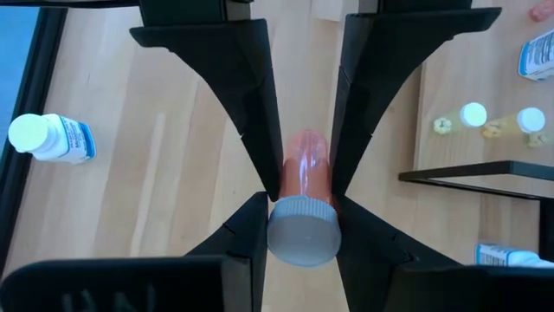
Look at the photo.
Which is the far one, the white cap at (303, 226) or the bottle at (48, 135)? the bottle
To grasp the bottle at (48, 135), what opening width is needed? 51 millimetres
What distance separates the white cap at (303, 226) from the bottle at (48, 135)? 324 millimetres
